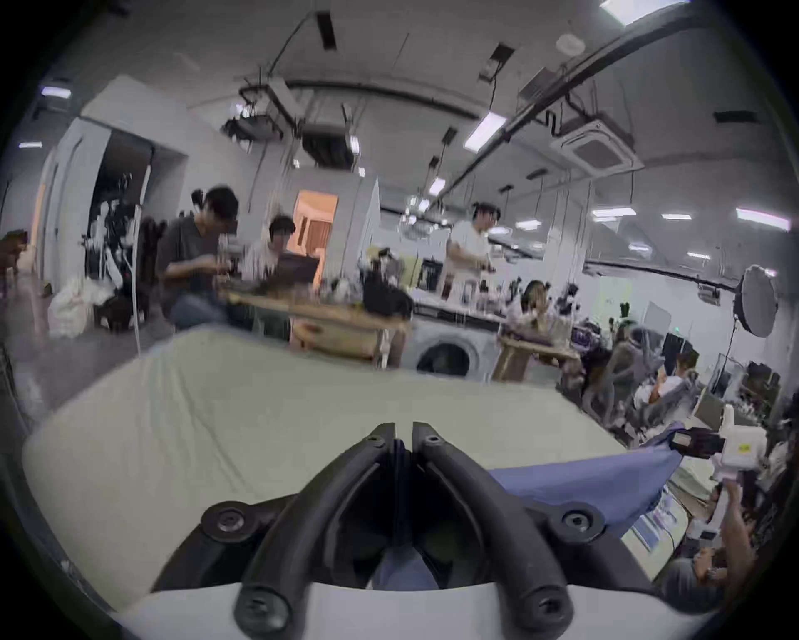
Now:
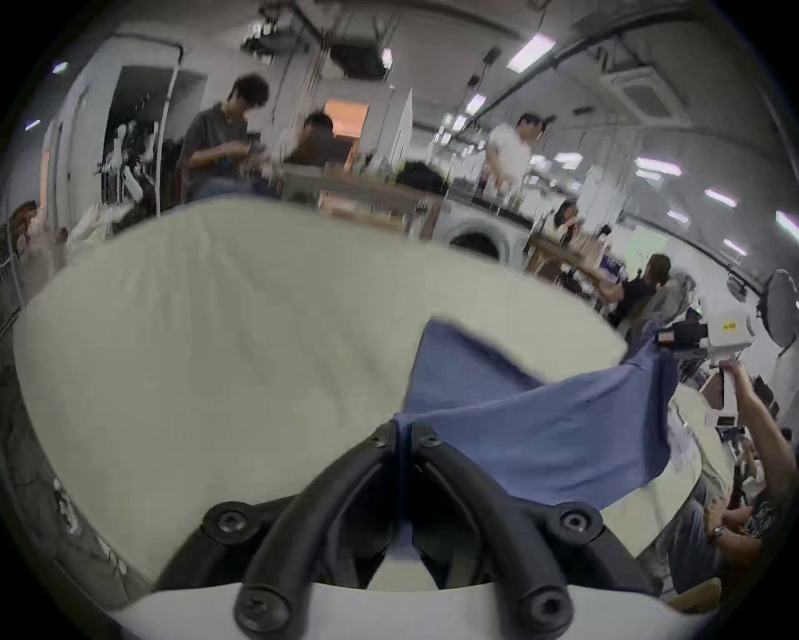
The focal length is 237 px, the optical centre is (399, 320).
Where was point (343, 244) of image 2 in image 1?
[315, 399]
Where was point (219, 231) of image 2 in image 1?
[194, 386]
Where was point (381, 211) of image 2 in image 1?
[351, 336]
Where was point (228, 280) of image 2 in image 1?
[217, 471]
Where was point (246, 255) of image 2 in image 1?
[225, 431]
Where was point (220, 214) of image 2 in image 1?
[194, 353]
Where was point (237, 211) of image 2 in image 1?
[210, 347]
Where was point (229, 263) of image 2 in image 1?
[212, 445]
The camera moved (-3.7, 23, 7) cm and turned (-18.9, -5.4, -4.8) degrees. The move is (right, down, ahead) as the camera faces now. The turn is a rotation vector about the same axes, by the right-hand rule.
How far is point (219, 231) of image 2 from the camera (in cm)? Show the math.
In image 1: (194, 386)
Lens distortion: too large to triangulate
Depth by eye ~ 54.5 cm
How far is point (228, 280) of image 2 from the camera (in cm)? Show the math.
In image 1: (217, 471)
Lens distortion: too large to triangulate
Depth by eye ~ 36.8 cm
